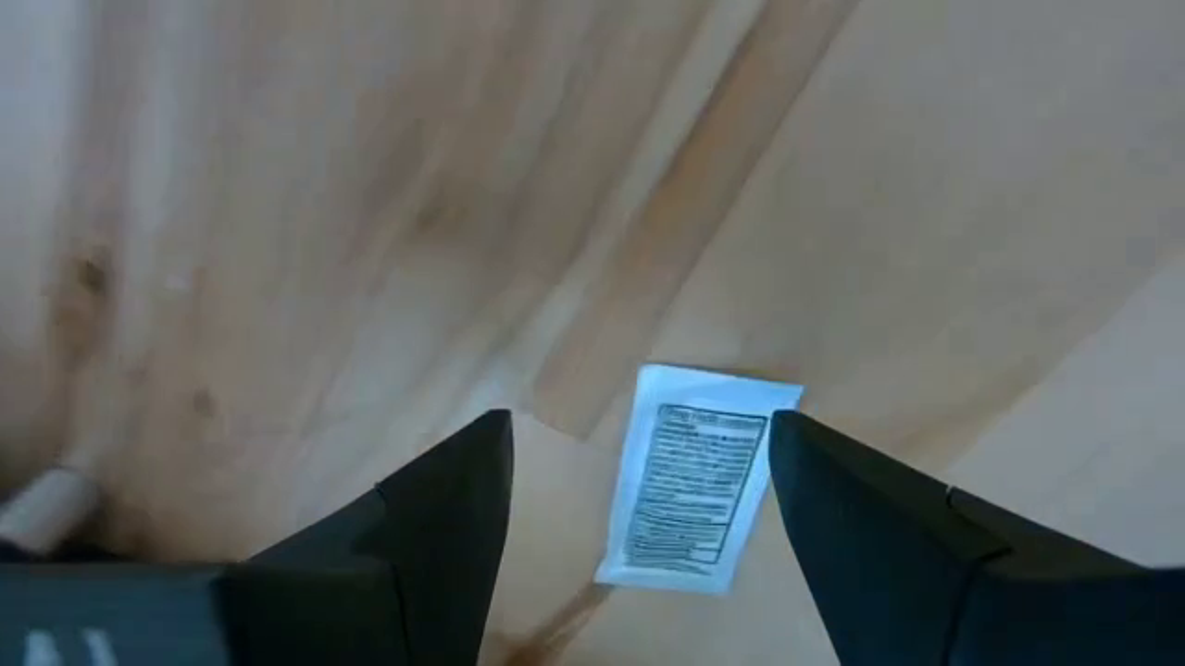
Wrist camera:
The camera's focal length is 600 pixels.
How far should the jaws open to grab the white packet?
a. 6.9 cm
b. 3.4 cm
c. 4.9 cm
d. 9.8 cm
b
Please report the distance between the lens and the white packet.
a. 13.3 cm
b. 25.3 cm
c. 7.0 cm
a
